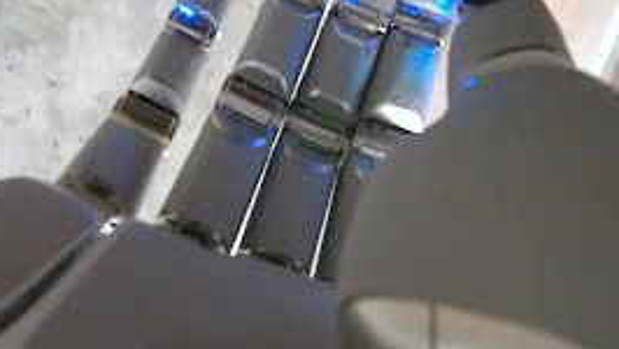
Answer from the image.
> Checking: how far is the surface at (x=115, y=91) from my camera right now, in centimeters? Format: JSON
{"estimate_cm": 49.0}
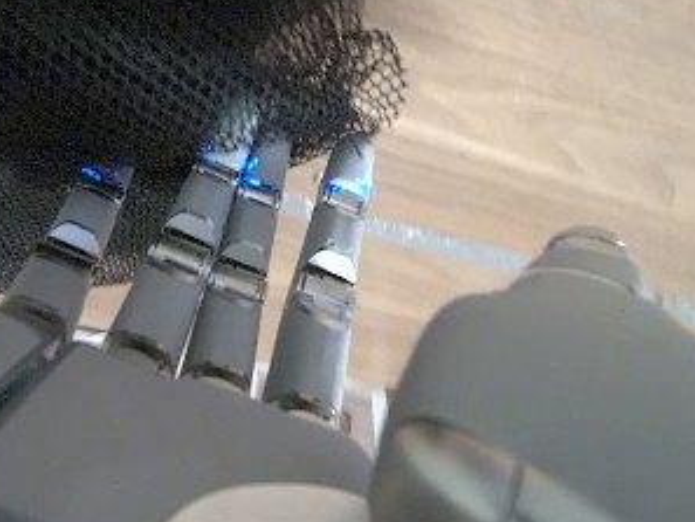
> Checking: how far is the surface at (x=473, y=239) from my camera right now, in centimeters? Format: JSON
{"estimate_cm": 31.3}
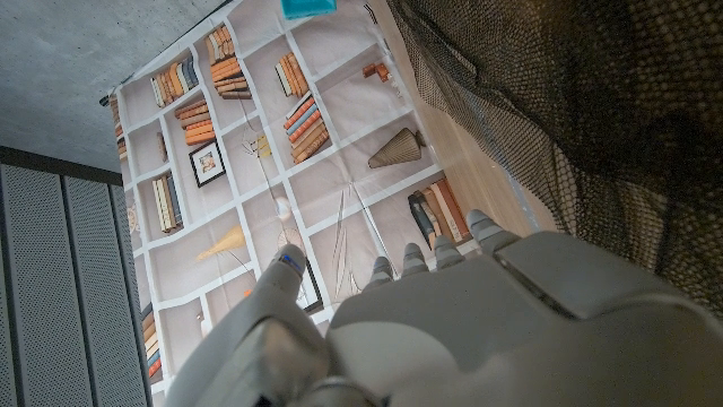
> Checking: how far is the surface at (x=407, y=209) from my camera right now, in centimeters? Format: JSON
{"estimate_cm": 55.0}
